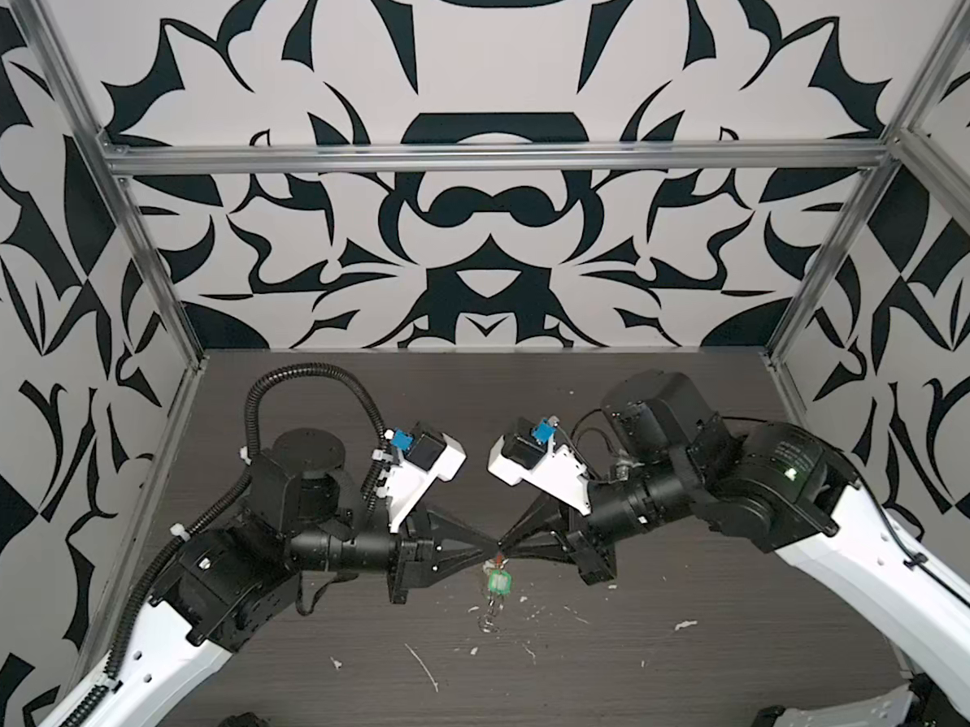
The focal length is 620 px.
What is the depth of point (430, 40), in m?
0.84
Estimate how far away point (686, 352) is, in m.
1.26
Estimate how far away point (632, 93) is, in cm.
89.1
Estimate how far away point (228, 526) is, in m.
0.51
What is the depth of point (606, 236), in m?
1.09
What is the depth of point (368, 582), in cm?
91.8
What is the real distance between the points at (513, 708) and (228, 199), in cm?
89.5
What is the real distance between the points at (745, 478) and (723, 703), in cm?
52.8
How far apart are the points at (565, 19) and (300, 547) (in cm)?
75.9
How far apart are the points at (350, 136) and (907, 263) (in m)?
0.86
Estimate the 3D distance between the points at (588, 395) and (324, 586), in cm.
75.4
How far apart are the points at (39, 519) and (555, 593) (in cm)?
72.7
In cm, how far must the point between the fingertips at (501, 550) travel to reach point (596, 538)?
10.1
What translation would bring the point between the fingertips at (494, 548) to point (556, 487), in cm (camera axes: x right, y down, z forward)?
4.8, -6.5, -6.7
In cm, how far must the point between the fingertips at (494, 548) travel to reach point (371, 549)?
12.1
